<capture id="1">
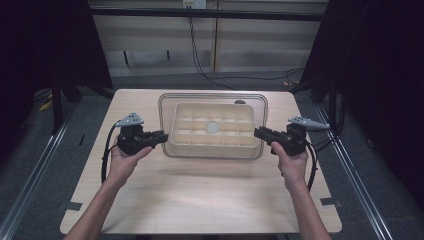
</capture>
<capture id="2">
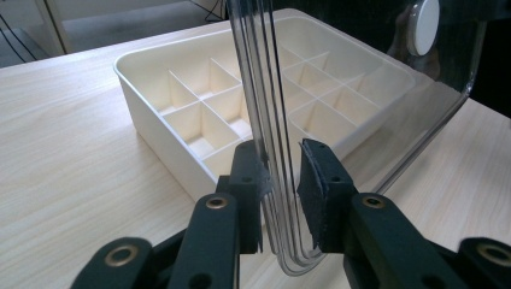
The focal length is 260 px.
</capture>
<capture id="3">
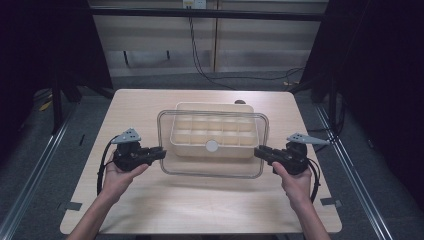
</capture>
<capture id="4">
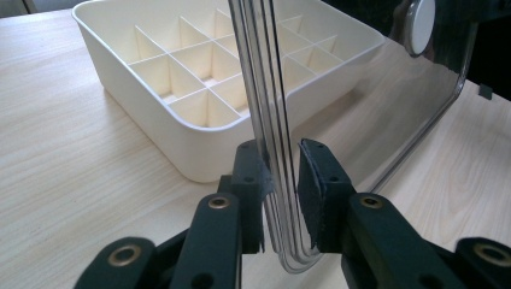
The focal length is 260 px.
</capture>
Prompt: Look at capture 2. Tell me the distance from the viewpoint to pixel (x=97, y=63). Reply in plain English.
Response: That's 35.4 cm.

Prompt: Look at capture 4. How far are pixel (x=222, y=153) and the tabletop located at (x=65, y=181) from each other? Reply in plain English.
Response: Best guess: 12.8 cm.

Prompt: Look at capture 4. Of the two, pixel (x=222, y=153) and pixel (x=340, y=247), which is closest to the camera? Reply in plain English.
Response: Looks like pixel (x=340, y=247).

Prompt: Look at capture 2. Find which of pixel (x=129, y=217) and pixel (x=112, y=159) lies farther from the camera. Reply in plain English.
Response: It's pixel (x=112, y=159).

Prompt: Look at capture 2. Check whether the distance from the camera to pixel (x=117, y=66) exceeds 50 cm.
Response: no

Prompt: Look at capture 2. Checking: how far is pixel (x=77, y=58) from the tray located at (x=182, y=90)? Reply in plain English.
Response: Roughly 18.9 cm in a straight line.

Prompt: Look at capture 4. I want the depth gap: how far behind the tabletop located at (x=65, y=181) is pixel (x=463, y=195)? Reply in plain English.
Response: Close to 7.5 cm.

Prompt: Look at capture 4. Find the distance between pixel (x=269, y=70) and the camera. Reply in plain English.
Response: Pixel (x=269, y=70) sits about 7.5 cm away.

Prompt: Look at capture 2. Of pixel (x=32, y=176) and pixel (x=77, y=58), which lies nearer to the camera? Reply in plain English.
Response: Pixel (x=32, y=176), by the look of it.

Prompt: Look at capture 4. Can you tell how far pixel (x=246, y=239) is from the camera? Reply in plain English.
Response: About 8.0 cm.

